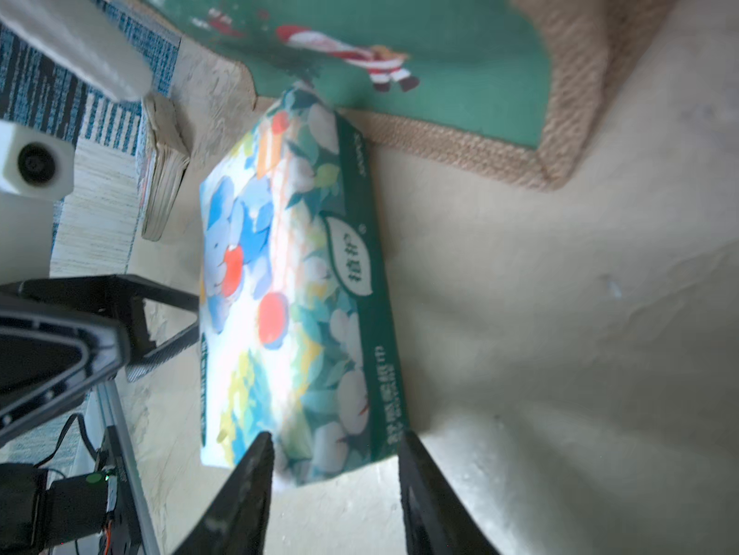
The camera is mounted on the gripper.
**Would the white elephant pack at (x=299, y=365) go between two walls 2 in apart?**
No.

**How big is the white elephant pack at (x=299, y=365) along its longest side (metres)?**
0.141 m.

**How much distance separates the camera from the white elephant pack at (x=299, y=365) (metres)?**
0.107 m.

